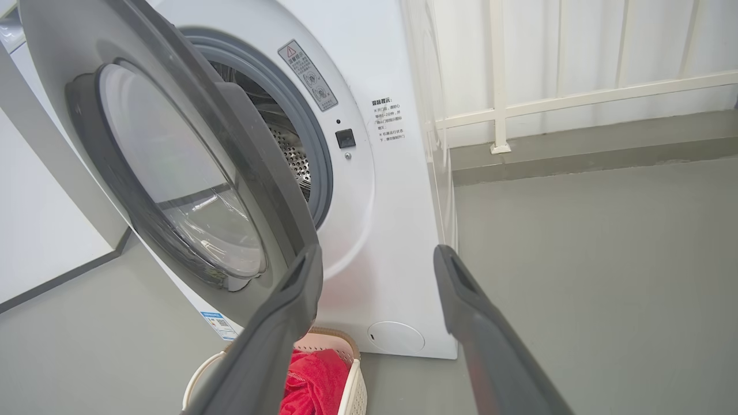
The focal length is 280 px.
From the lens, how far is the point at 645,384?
0.391 metres

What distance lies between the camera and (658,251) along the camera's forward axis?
1.927 feet

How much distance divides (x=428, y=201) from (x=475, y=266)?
42.6cm

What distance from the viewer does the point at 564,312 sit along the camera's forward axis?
0.526 m

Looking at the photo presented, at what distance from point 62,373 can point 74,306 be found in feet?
1.424

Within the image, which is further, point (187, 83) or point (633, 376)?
point (633, 376)

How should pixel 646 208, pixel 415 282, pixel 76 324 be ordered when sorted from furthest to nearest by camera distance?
pixel 76 324, pixel 646 208, pixel 415 282

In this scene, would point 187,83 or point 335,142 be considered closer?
point 187,83

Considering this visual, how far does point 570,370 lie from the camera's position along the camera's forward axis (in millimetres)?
436

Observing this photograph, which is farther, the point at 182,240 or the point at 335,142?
the point at 182,240

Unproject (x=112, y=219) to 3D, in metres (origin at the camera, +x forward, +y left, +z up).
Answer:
(1.388, 1.312, -0.042)

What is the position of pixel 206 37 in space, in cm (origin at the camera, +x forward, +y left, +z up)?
(30.2, 18.1, 19.3)

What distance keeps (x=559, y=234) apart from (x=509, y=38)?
619 millimetres

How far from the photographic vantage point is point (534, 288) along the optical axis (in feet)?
1.931

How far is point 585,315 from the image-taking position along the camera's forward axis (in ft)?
1.672

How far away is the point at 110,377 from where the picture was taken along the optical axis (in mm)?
681

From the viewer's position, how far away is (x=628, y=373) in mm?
411

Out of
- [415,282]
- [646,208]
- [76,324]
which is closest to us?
[415,282]

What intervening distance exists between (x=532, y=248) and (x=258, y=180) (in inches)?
27.82

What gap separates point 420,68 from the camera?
290 millimetres

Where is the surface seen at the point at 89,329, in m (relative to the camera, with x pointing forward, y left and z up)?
(0.883, 0.924, -0.388)

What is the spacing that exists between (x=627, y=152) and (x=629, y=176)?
0.265 feet

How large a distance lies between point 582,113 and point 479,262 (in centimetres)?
74.8
